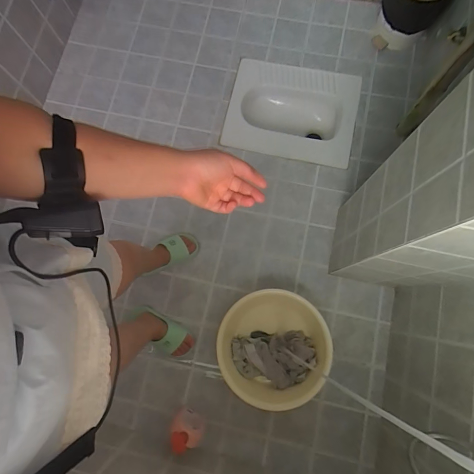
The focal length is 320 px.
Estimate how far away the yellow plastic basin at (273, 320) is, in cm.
104.0
